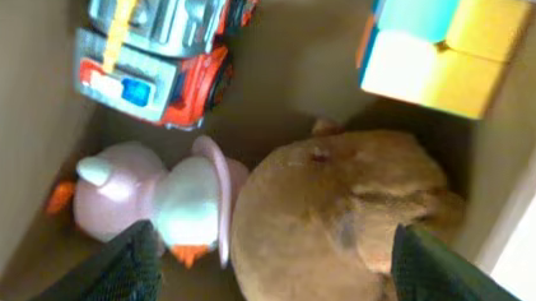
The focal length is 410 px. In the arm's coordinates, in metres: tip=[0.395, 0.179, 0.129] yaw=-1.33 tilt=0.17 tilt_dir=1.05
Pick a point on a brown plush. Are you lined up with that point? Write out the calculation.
Brown plush: at (339, 186)
Where the gripper would land: (312, 81)
Error right in the image ≈ 0.015 m
Error up in the image ≈ -0.020 m
Image right, in the arm's axes = (cos(yaw), sin(yaw)) = (cos(-1.33), sin(-1.33)) = (0.238, -0.971)
Image up, in the arm's axes = (-sin(yaw), cos(yaw)) = (0.971, 0.238)
Move = error right × image right + error up × image up = 0.015 × (0.238, -0.971) + (-0.020) × (0.971, 0.238) = (-0.016, -0.019) m
New position = tip + move = (0.395, 0.179) + (-0.016, -0.019) = (0.379, 0.160) m
Length of the move = √((-0.016)² + (-0.019)²) = 0.025 m
Lined up (within 0.02 m)? 0.025 ≥ 0.02, so no
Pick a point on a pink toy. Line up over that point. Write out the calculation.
Pink toy: at (129, 190)
Where the gripper would land: (312, 81)
Error right in the image ≈ -0.085 m
Error up in the image ≈ -0.045 m
Image right, in the arm's axes = (cos(yaw), sin(yaw)) = (cos(-1.33), sin(-1.33)) = (0.238, -0.971)
Image up, in the arm's axes = (-sin(yaw), cos(yaw)) = (0.971, 0.238)
Move = error right × image right + error up × image up = -0.085 × (0.238, -0.971) + (-0.045) × (0.971, 0.238) = (-0.064, 0.072) m
New position = tip + move = (0.395, 0.179) + (-0.064, 0.072) = (0.331, 0.251) m
Length of the move = √((-0.064)² + 0.072²) = 0.096 m
Lined up already (within 0.02 m)? 0.096 ≥ 0.02, so no
